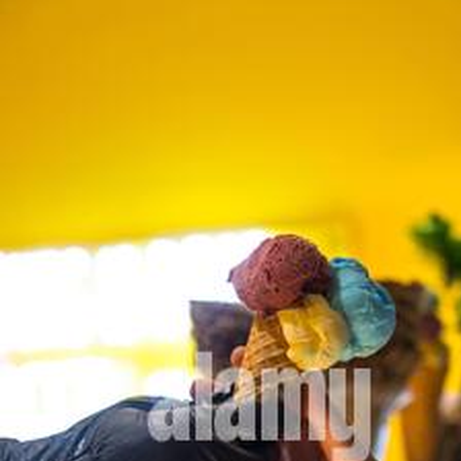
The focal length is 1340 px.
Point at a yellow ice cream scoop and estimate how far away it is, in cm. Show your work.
Location: (313, 334)
Opposite edges: (303, 299), (324, 367)
Span in the image = √((324 - 303)² + (367 - 299)²) = 71 px
Real span ≈ 3.7 cm
Distance = focal length · real span / span in the image = 1340 · 3.7 / 71 = 69.8 cm
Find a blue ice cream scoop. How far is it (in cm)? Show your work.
Location: (361, 307)
Opposite edges: (344, 258), (375, 350)
Span in the image = √((375 - 344)² + (350 - 258)²) = 97 px
Real span ≈ 5.2 cm
Distance = focal length · real span / span in the image = 1340 · 5.2 / 97 = 71.8 cm
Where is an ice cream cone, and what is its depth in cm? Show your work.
Location: (262, 357)
Opposite edges: (250, 398), (274, 315)
Span in the image = √((274 - 250)² + (398 - 315)²) = 86 px
Real span ≈ 4.7 cm
Distance = focal length · real span / span in the image = 1340 · 4.7 / 86 = 73.2 cm
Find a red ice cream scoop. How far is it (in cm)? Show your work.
Location: (280, 274)
Opposite edges: (235, 289), (326, 260)
Span in the image = √((326 - 235)² + (289 - 260)²) = 96 px
Real span ≈ 5.0 cm
Distance = focal length · real span / span in the image = 1340 · 5.0 / 96 = 69.8 cm
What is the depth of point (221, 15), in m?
0.828
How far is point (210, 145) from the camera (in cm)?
82.0
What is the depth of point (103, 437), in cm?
72.5
